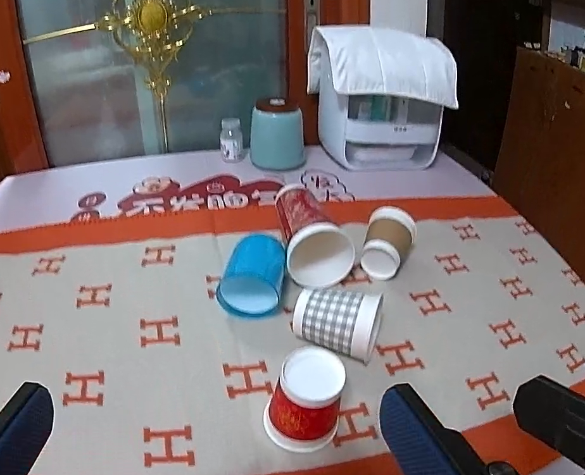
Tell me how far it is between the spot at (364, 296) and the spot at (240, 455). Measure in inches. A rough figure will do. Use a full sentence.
Taking depth into account, the spot at (364, 296) and the spot at (240, 455) are 8 inches apart.

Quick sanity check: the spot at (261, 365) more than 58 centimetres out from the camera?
no

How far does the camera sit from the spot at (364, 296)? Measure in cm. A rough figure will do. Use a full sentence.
Seen from the camera, the spot at (364, 296) lies at a depth of 42 centimetres.

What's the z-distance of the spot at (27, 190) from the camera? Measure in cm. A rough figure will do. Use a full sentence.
The camera sees the spot at (27, 190) at a depth of 74 centimetres.

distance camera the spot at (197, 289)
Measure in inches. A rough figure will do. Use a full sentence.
The depth of the spot at (197, 289) is 20 inches.

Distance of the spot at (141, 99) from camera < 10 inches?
no

